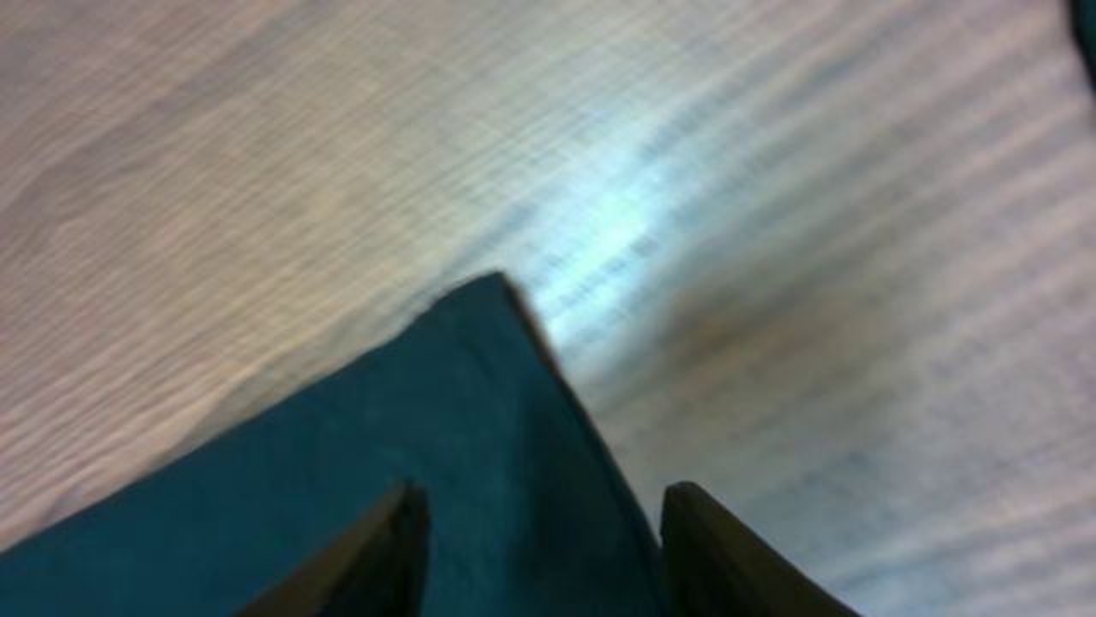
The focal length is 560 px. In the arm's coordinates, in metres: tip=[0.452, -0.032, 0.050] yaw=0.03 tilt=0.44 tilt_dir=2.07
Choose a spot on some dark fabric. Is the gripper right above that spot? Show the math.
Dark fabric: at (447, 412)
Spot straight below the gripper: (587, 427)
Offset right in the picture ≈ -0.040 m
Offset up in the picture ≈ 0.001 m
Picture right, in the arm's axes = (cos(yaw), sin(yaw)) = (cos(0.03), sin(0.03)) = (1.000, 0.030)
Picture up, in the arm's axes = (-sin(yaw), cos(yaw)) = (-0.030, 1.000)
Move = offset right * picture right + offset up * picture up = -0.040 * (1.000, 0.030) + 0.001 * (-0.030, 1.000) = (-0.040, 0.000) m
Goal = tip + move = (0.452, -0.032) + (-0.040, 0.000) = (0.412, -0.032) m
Length of the move = sqrt((-0.040)^2 + 0.000^2) = 0.040 m
Lined up (within 0.02 m)? 0.040 >= 0.02, so no
